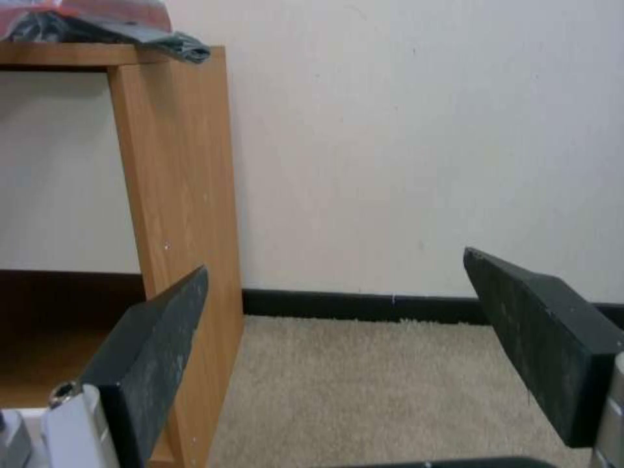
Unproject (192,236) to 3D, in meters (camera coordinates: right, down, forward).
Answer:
(-0.165, 0.000, 0.440)

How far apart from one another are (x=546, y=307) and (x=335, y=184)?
64.1 centimetres

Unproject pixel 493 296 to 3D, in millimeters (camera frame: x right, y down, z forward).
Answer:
(63, 16, 109)

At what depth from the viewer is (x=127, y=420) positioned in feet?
0.247

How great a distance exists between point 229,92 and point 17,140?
39.5 centimetres

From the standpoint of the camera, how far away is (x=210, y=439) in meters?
0.522

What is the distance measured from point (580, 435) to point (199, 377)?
476 mm

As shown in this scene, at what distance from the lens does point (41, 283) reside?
0.643 m

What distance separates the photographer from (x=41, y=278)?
25.23 inches

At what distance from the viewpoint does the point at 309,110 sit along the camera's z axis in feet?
2.179

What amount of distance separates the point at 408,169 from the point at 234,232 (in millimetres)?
391

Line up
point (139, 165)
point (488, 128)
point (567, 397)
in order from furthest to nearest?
1. point (488, 128)
2. point (139, 165)
3. point (567, 397)

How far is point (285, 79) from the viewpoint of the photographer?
0.644m

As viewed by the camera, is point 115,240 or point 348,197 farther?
point 348,197

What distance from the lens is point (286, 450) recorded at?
1.753 feet

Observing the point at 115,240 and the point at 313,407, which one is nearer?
the point at 115,240

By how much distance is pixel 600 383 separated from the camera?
0.072m

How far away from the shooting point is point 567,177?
27.83 inches

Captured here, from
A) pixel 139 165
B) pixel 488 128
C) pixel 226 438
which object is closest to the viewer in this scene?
pixel 139 165

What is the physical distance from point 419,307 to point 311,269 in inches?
11.38

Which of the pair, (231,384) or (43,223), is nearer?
(43,223)

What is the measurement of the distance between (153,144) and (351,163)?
449 mm

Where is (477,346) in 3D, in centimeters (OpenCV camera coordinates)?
(39.1, 19.5, 74.5)
